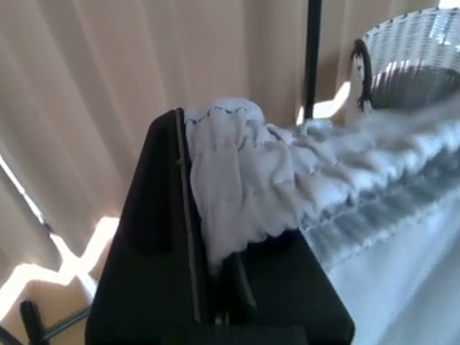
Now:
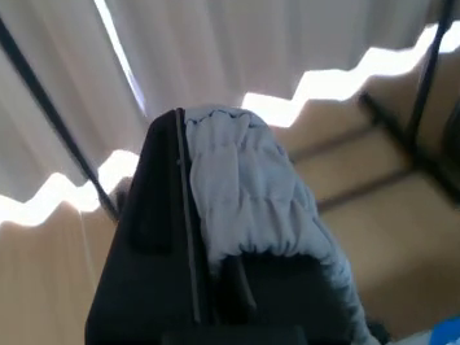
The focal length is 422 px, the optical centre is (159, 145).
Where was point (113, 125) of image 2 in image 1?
[9, 234]
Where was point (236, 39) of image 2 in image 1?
[127, 136]
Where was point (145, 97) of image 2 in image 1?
[40, 204]
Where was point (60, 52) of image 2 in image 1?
out of view
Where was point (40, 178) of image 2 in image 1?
out of view
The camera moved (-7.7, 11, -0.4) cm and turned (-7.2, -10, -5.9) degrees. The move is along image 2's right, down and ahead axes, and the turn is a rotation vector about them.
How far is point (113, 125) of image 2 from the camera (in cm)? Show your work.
Match in image 1: (9, 234)
Lens distortion: small
With the camera's turn undone = (9, 234) rotated by (7.2, 10, 5.9) degrees = (84, 166)
Disparity in y = 166 − 125 = 41 px
Pixels from centre = 166 − 145 = 21 px
Depth = (focal length × move down − pixels from centre × move ahead) ÷ disparity = (422 × 11 − 21 × (-0.4)) ÷ 41 = (4642 − (-8.4)) ÷ 41 = 4650.4 ÷ 41 = 113.4 cm
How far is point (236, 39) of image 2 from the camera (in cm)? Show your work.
Match in image 1: (127, 136)
Lens distortion: small
With the camera's turn undone = (127, 136) rotated by (7.2, 10, 5.9) degrees = (205, 83)
Disparity in y = 83 − 39 = 44 px
Pixels from centre = 83 − 145 = -62 px
Depth = (focal length × move down − pixels from centre × move ahead) ÷ disparity = (422 × 11 − (-62) × (-0.4)) ÷ 44 = (4642 − 24.8) ÷ 44 = 4617.2 ÷ 44 = 104.9 cm
